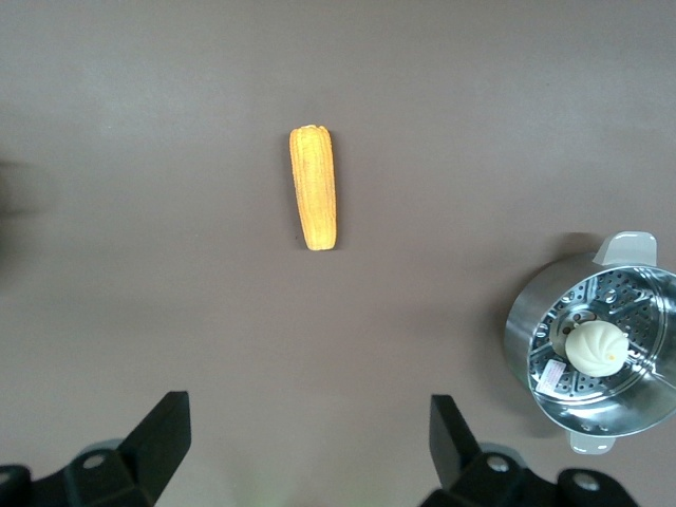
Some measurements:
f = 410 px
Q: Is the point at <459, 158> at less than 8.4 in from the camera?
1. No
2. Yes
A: 1. No
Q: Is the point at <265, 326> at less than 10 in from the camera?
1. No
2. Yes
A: 1. No
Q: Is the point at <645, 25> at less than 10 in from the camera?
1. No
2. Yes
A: 1. No
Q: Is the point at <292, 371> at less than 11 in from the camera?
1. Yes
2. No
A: 2. No
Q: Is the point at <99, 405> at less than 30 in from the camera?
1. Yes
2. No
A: 1. Yes
